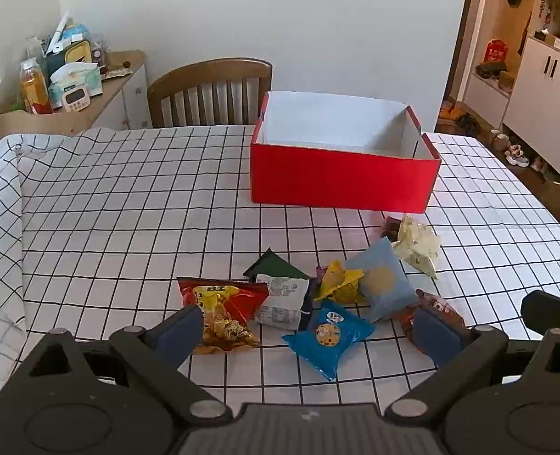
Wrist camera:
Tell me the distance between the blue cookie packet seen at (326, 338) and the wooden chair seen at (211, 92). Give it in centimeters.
roughly 101.3 cm
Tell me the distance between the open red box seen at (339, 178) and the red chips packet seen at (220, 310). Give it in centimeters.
roughly 26.4 cm
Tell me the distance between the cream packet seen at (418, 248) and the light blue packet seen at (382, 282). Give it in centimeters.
roughly 8.6 cm
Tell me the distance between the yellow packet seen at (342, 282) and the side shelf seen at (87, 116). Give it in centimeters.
roughly 74.6 cm
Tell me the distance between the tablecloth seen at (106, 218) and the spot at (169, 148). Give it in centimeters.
roughly 21.9 cm
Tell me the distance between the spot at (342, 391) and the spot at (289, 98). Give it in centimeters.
roughly 51.2 cm
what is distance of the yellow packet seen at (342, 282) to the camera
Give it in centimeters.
roughly 37.4 cm
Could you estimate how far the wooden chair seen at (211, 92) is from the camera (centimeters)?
roughly 110.9 cm
